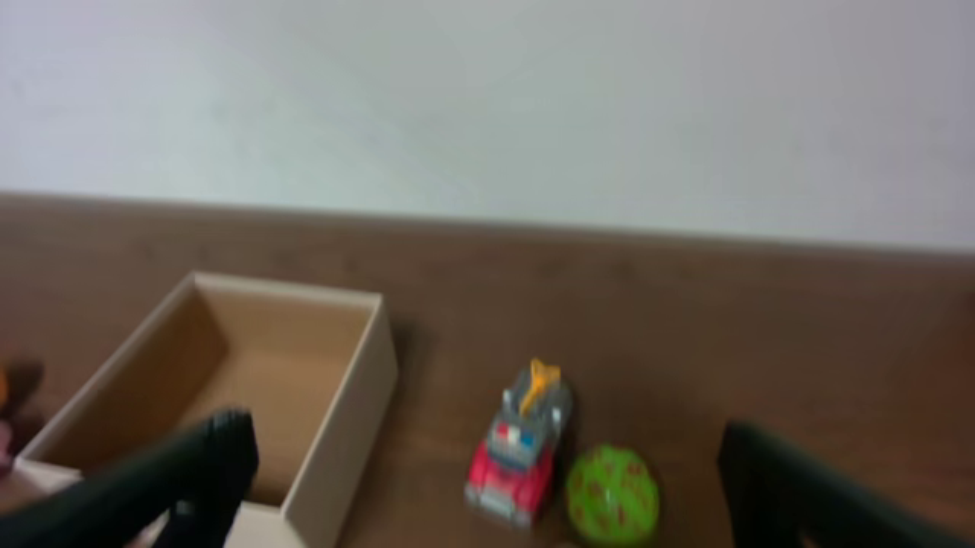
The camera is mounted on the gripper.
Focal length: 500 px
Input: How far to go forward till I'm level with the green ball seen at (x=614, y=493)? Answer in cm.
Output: 16
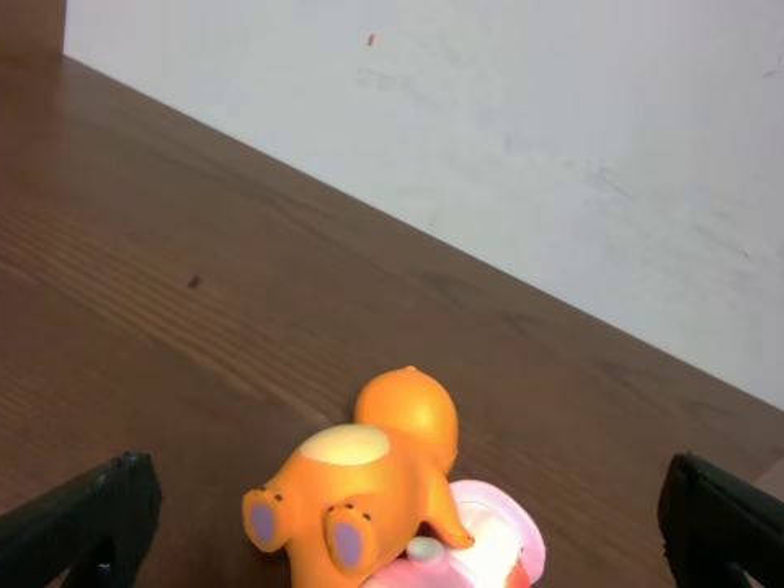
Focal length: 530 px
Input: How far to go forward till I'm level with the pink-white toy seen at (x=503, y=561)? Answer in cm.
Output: 9
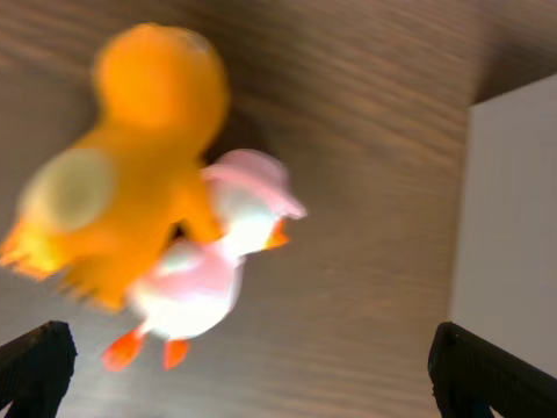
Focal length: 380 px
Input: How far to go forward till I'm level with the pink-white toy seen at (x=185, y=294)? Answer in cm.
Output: 7
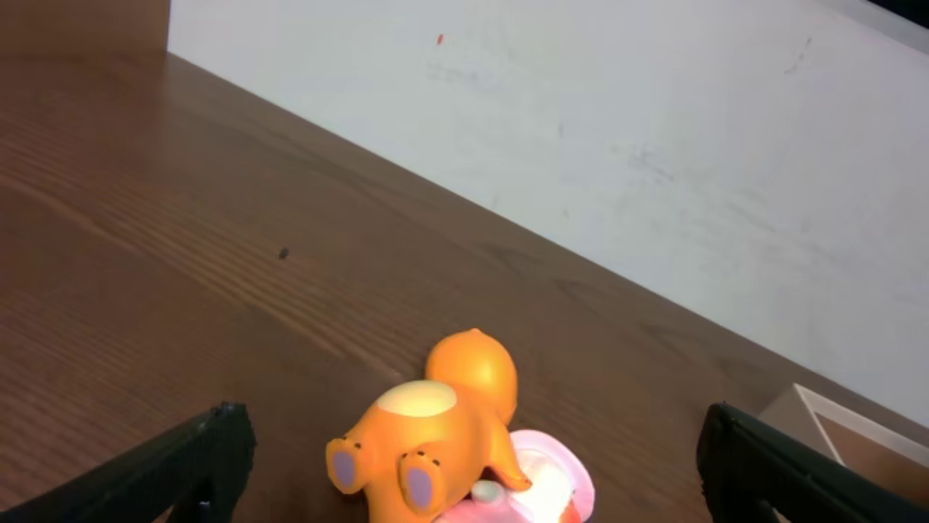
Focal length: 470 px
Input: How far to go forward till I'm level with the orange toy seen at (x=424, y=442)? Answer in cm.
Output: 8
